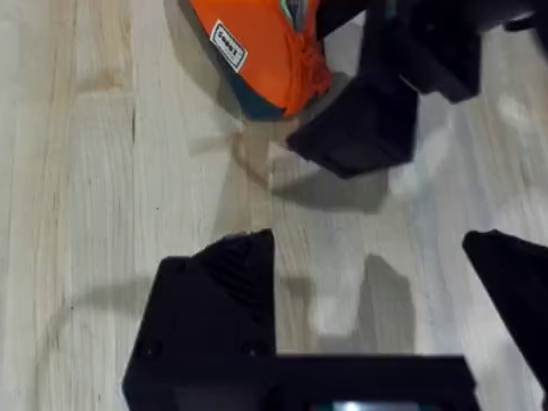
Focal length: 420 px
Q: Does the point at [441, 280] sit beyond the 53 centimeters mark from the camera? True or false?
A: false
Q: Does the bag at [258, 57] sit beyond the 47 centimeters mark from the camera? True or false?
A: false
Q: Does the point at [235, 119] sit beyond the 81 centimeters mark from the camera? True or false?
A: false
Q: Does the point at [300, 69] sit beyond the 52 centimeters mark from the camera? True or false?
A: false
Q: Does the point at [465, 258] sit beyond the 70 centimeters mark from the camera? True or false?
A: false
